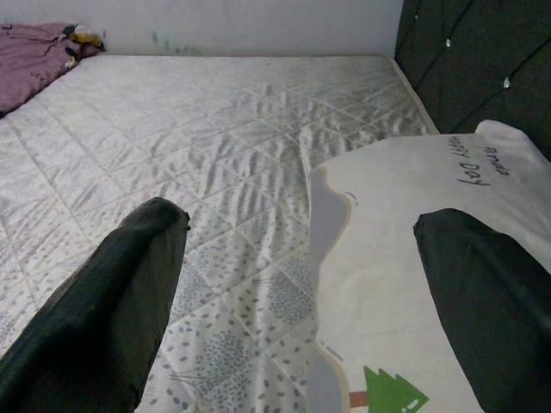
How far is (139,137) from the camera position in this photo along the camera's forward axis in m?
0.83

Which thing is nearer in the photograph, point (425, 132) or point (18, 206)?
point (18, 206)

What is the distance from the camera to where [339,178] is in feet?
1.62

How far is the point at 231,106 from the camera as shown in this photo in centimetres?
94.7

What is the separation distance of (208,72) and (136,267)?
1.17m

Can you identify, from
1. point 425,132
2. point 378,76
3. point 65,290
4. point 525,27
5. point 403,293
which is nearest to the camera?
point 65,290

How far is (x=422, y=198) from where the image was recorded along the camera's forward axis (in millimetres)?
384

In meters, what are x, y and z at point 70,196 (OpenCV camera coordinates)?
(-0.393, -0.014, 0.665)

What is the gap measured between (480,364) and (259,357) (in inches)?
15.40

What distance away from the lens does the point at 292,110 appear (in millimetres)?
923

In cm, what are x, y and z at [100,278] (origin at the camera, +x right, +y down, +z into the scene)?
(-3.1, 1.3, 6.2)

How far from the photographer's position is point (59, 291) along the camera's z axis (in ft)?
0.20

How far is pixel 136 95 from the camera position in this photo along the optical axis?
1009mm

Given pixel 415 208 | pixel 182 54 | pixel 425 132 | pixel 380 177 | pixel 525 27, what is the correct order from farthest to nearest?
pixel 182 54, pixel 425 132, pixel 525 27, pixel 380 177, pixel 415 208

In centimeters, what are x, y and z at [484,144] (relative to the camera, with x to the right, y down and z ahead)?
(29.8, -8.6, 50.0)

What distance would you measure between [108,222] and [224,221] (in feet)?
0.67

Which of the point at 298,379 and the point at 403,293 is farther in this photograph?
the point at 298,379

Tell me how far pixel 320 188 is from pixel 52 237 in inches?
17.79

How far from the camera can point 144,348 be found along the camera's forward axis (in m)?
0.07

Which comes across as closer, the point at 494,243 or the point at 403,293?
the point at 494,243

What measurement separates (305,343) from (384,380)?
0.610ft

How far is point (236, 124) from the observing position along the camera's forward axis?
0.87 metres

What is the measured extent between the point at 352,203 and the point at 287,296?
0.546 ft
